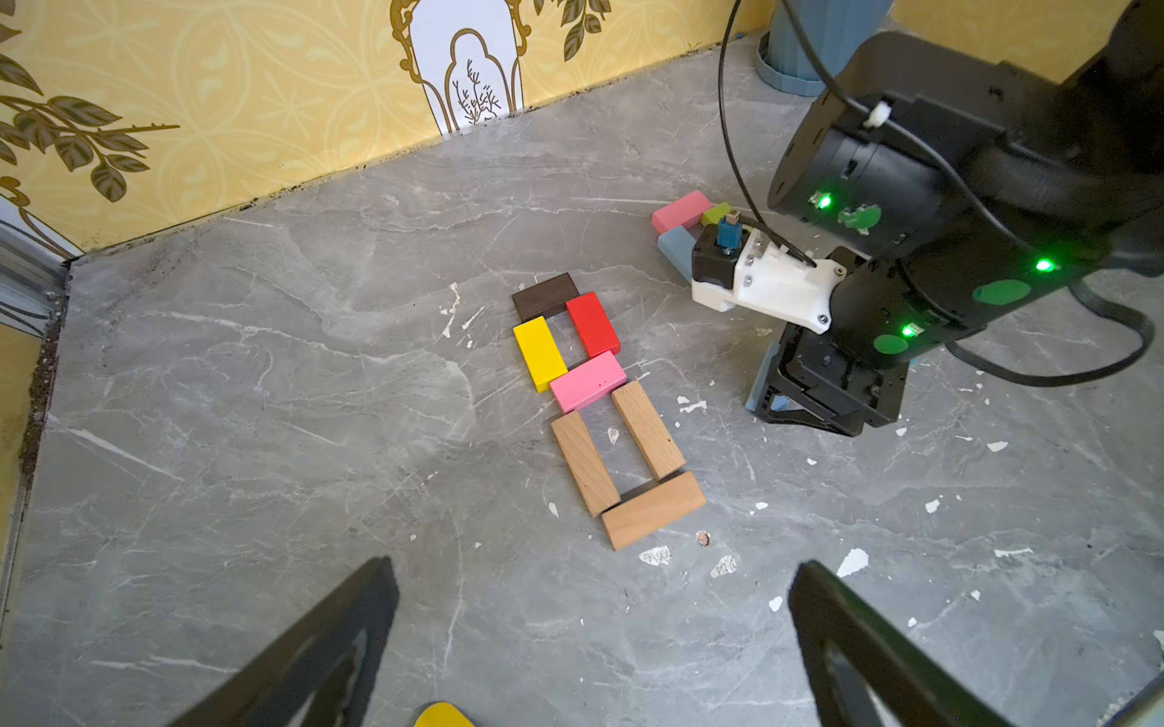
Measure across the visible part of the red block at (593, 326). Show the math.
Physical span ~ 5.6 cm
Opposite edges: (579, 296), (605, 351)
Span in pixels = sqrt((605 - 579)**2 + (351 - 296)**2) = 61 px
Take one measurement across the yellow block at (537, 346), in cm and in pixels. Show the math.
Physical span ~ 5.7 cm
Opposite edges: (527, 322), (552, 380)
Span in pixels = sqrt((552 - 527)**2 + (380 - 322)**2) = 63 px
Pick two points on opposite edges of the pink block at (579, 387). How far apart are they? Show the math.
Physical span ~ 5.9 cm
Opposite edges: (557, 400), (619, 364)
Span in pixels = sqrt((619 - 557)**2 + (400 - 364)**2) = 72 px
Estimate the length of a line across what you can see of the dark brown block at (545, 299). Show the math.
Physical span ~ 5.9 cm
Opposite edges: (517, 311), (576, 287)
Span in pixels = sqrt((576 - 517)**2 + (311 - 287)**2) = 64 px
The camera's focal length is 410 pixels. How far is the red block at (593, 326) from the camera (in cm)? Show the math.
Depth = focal length * physical span / span in pixels = 410 * 5.6 / 61 = 37.6 cm
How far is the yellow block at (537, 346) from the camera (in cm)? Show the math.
Depth = focal length * physical span / span in pixels = 410 * 5.7 / 63 = 37.1 cm
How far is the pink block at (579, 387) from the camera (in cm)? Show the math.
Depth = focal length * physical span / span in pixels = 410 * 5.9 / 72 = 33.6 cm
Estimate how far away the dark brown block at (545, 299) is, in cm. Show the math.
Depth = focal length * physical span / span in pixels = 410 * 5.9 / 64 = 37.8 cm
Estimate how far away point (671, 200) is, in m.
0.453
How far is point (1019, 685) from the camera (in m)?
0.250
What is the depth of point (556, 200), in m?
0.461
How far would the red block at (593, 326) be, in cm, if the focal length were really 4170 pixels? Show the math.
Depth = focal length * physical span / span in pixels = 4170 * 5.6 / 61 = 382.8 cm
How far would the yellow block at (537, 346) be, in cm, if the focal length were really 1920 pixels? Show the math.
Depth = focal length * physical span / span in pixels = 1920 * 5.7 / 63 = 173.7 cm
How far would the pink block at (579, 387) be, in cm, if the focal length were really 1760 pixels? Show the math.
Depth = focal length * physical span / span in pixels = 1760 * 5.9 / 72 = 144.2 cm
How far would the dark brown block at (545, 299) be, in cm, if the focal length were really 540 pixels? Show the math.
Depth = focal length * physical span / span in pixels = 540 * 5.9 / 64 = 49.8 cm
